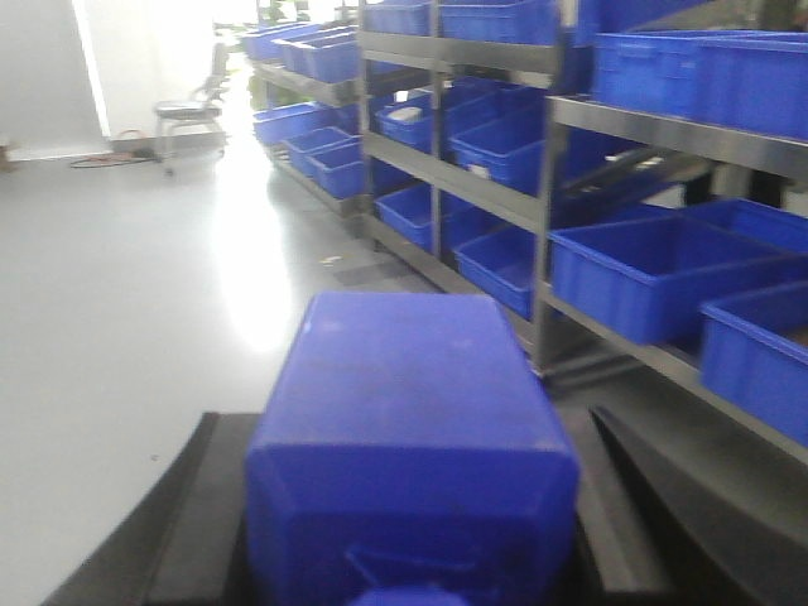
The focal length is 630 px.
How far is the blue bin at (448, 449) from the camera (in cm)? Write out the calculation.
Physical size ≈ 4.2 cm
Edge pixels: (248, 449), (572, 449)
Size in pixels = 572 − 248 = 324 px
Distance = focal length × physical size ÷ size in pixels = 630 × 4.2 ÷ 324 = 8.2 cm
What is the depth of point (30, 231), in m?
3.335
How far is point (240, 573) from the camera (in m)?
0.079
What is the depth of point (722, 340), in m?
1.206
